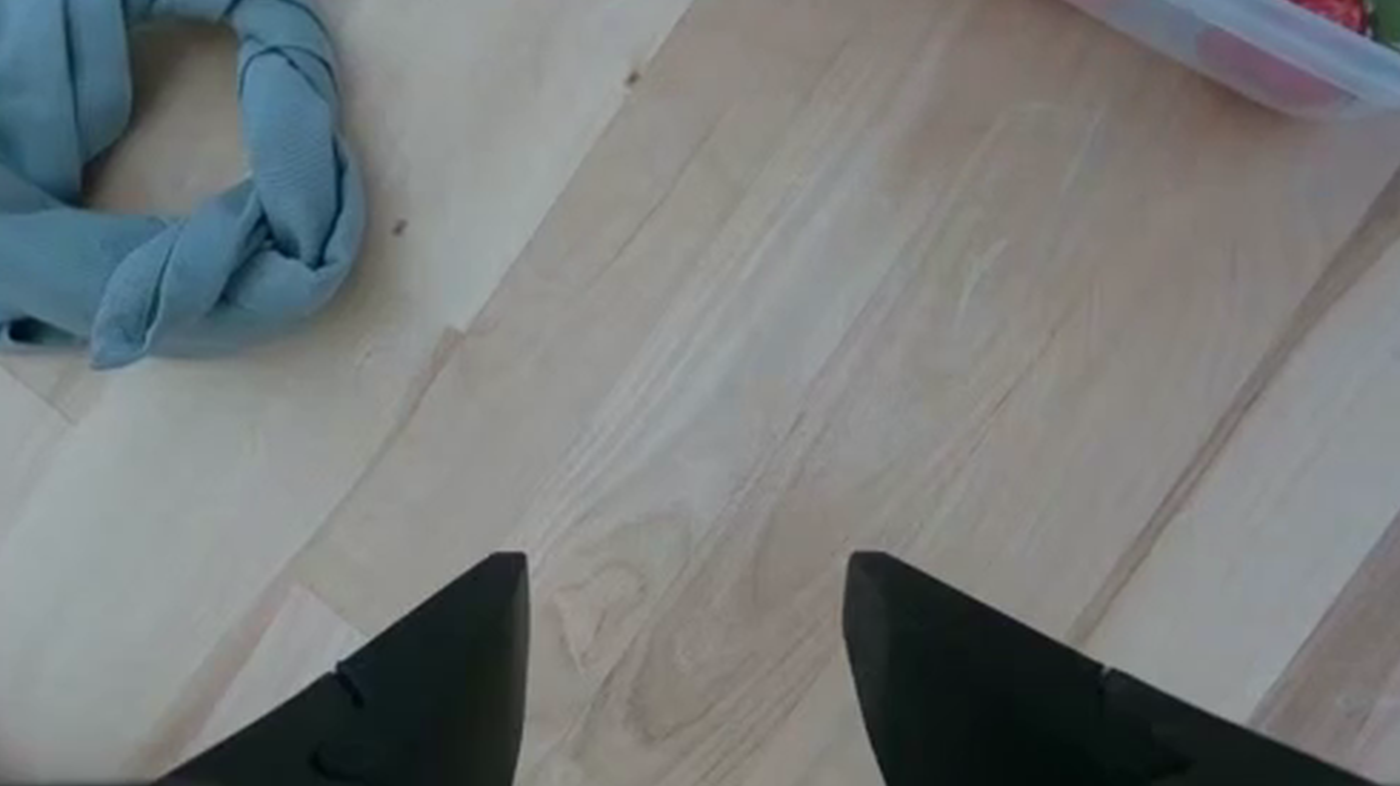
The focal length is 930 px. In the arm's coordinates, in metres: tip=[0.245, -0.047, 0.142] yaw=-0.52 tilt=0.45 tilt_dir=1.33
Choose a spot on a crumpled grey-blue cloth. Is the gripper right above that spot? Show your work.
Crumpled grey-blue cloth: at (121, 158)
Spot straight below the gripper: (721, 553)
Gap right in the picture ≈ -0.195 m
Gap up in the picture ≈ 0.127 m
Picture right, in the arm's axes = (cos(yaw), sin(yaw)) = (cos(-0.52), sin(-0.52)) = (0.868, -0.497)
Picture up, in the arm's axes = (-sin(yaw), cos(yaw)) = (0.497, 0.868)
Move = gap right · picture right + gap up · picture up = -0.195 · (0.868, -0.497) + 0.127 · (0.497, 0.868) = (-0.106, 0.207) m
Target = tip + move = (0.245, -0.047) + (-0.106, 0.207) = (0.139, 0.160) m
Length of the move = √((-0.106)² + 0.207²) = 0.233 m
Lined up (within 0.02 m)? 0.233 ≥ 0.02, so no
